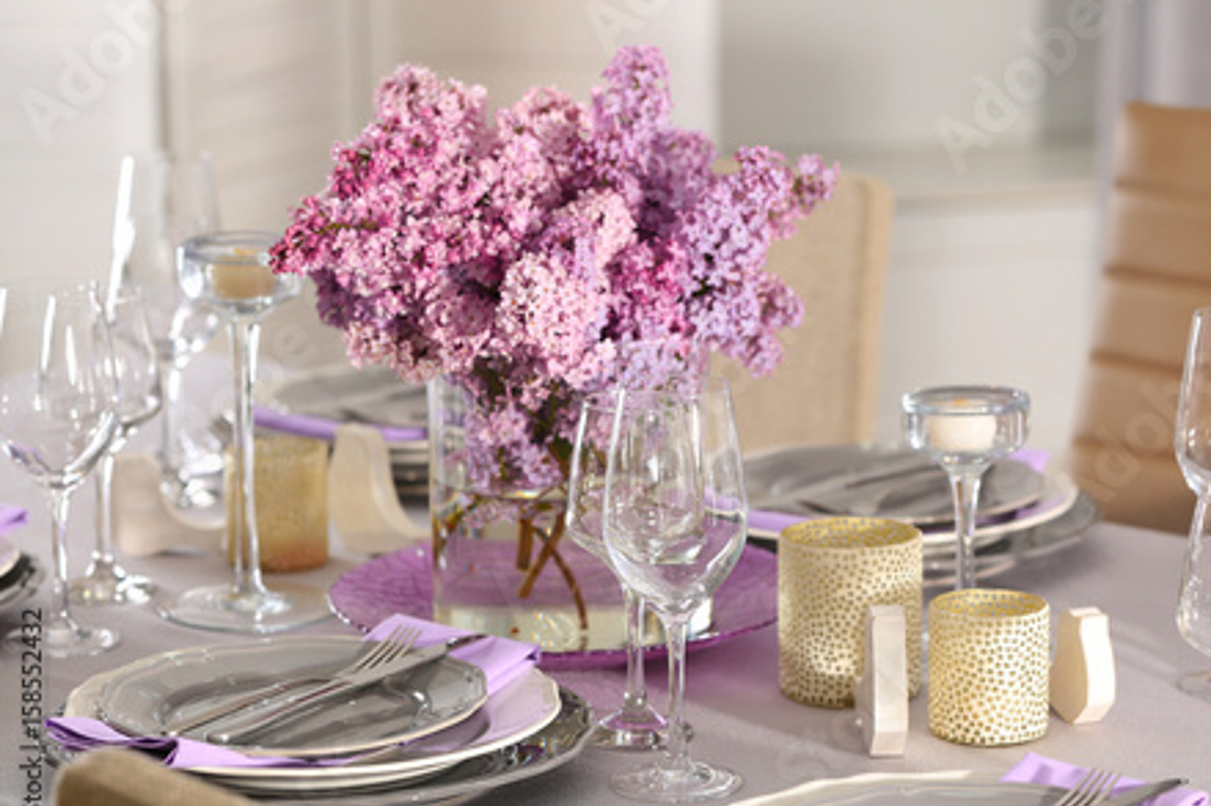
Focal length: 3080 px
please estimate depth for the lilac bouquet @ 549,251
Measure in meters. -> Roughly 1.844 meters from the viewpoint.
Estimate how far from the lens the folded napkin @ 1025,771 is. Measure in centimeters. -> The folded napkin @ 1025,771 sits about 166.9 centimeters away.
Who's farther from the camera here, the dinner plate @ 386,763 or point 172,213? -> Point 172,213, it's more distant.
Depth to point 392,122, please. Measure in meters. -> I'd estimate 1.858 meters.
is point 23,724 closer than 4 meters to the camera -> yep
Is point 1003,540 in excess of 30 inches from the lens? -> yep
